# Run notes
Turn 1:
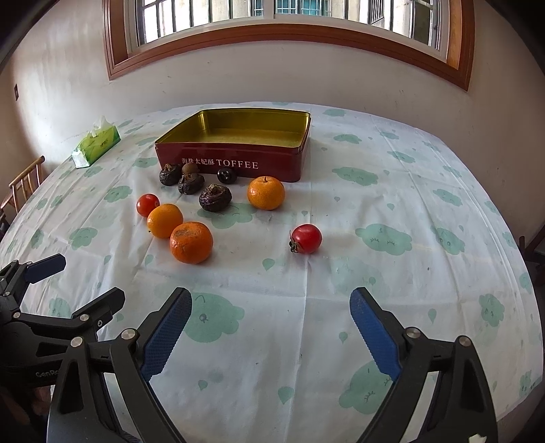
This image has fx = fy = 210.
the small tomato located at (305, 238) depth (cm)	18.7
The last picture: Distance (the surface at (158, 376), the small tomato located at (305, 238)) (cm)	17.6
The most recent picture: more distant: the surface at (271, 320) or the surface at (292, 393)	surface at (271, 320)
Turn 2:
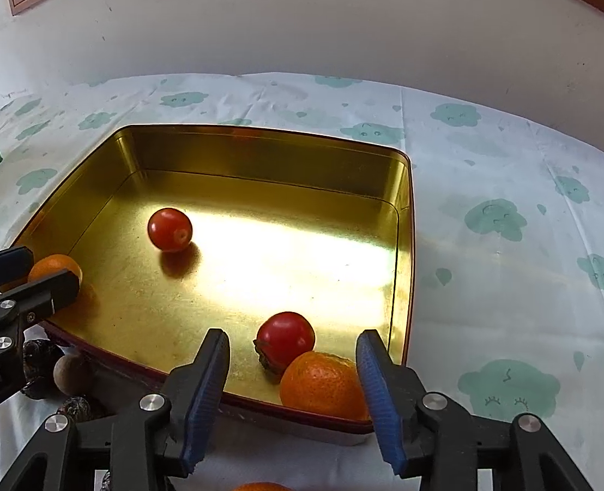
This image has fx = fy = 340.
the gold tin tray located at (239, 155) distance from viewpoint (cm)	25.1
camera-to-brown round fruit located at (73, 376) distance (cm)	13.8
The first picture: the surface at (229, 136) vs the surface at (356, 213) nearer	surface at (356, 213)
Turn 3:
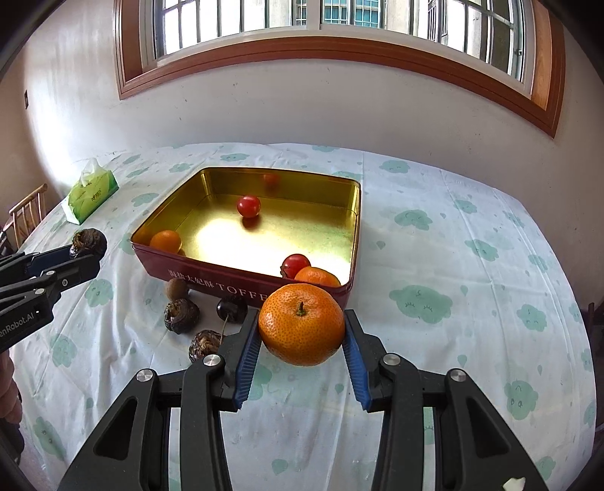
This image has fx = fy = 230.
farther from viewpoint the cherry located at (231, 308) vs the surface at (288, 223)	surface at (288, 223)
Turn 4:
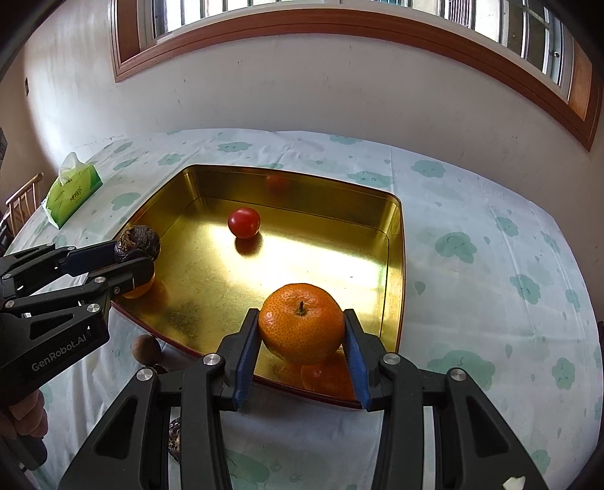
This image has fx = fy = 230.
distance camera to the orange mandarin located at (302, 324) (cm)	9.5
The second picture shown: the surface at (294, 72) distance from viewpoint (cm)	53.5
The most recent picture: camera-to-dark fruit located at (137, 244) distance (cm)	13.5
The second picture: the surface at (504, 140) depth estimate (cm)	33.1
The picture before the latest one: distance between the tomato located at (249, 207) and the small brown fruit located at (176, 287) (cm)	13.9
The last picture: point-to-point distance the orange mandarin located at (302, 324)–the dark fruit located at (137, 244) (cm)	12.7
